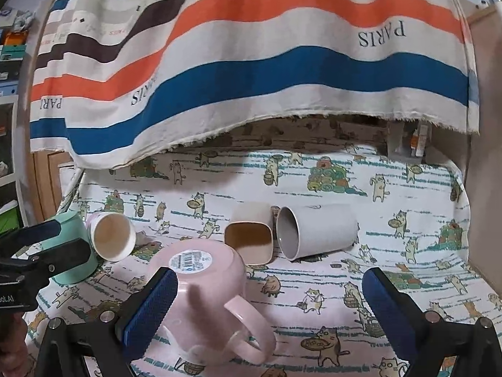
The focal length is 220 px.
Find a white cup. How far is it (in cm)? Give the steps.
Position in the image: (317, 228)
Opposite edges: (316, 205), (318, 253)
Size in pixels = √((318 − 316)² + (253 − 205)²) = 48 px
Real size ≈ 7.2 cm
Depth = focal length × real size ÷ size in pixels = 220 × 7.2 ÷ 48 = 33.0 cm
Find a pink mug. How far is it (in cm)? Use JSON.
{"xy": [209, 323], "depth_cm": 13.9}
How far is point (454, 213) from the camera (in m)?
0.35
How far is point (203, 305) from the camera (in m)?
0.13
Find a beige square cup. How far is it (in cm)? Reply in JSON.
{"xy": [249, 230], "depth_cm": 37.2}
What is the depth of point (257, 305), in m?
0.24
